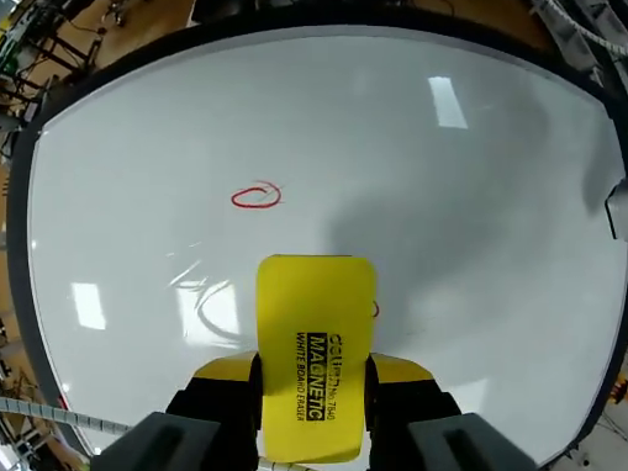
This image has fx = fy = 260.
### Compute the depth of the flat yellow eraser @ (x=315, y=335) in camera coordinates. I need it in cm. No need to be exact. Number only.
9

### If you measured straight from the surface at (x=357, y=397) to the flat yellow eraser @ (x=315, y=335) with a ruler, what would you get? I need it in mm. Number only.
31

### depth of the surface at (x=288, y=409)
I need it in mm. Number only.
86

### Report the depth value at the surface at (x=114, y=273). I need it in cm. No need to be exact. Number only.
19

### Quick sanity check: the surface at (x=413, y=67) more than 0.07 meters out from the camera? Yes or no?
yes

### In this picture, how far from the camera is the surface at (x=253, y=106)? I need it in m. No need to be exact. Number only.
0.18

